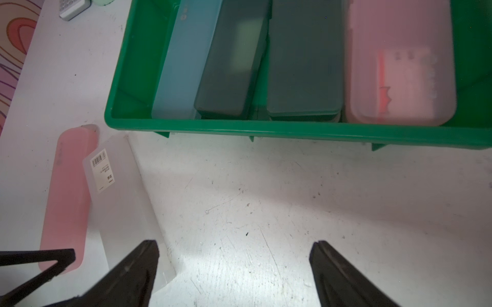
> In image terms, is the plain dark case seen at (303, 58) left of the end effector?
Nope.
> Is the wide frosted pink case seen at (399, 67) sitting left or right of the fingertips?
Right.
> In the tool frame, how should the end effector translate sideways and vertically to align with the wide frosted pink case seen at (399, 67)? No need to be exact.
14 cm right and 8 cm up.
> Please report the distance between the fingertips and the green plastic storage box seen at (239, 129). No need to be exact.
Around 10 cm.
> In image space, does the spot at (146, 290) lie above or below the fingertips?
Below.
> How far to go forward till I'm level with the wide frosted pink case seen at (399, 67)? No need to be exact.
Around 11 cm.
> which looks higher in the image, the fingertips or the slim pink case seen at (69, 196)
The slim pink case seen at (69, 196).
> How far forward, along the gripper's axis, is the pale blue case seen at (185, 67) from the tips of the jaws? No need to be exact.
Around 22 cm.
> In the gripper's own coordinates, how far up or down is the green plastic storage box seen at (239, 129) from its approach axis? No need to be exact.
3 cm up.
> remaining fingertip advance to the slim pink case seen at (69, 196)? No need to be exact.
Around 16 cm.
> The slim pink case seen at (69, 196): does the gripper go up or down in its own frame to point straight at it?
Down.
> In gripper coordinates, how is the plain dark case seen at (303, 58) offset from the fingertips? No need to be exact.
6 cm right, 9 cm up and 14 cm forward.
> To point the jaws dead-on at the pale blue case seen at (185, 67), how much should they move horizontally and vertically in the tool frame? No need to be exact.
8 cm left and 8 cm up.
